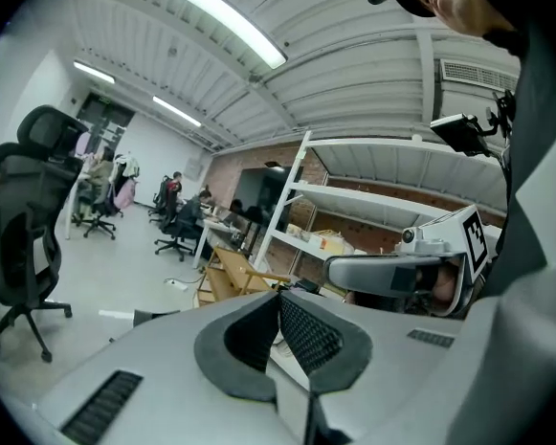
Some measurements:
The camera is separated from the point at column 209, row 222 by 208 cm.
The point at column 241, row 154 appears at a camera distance of 361 cm.
The point at column 330, row 168 lies at roughly 158 cm from the camera.
The camera's distance to the point at column 177, row 226 comes out to 203 cm.
Depth comparison of the point at column 170, row 192 and the point at column 233, row 257: the farther is the point at column 170, row 192.
A string stretched from the point at column 177, row 226 to the point at column 342, row 162 would measure 245 cm.
The z-distance from the camera to the point at column 342, row 162 is 133 cm.
